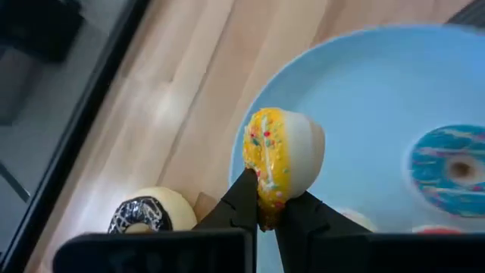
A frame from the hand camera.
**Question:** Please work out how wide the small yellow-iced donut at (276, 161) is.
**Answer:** Roughly 0.025 m.

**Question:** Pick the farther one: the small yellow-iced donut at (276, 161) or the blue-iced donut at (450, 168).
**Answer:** The blue-iced donut.

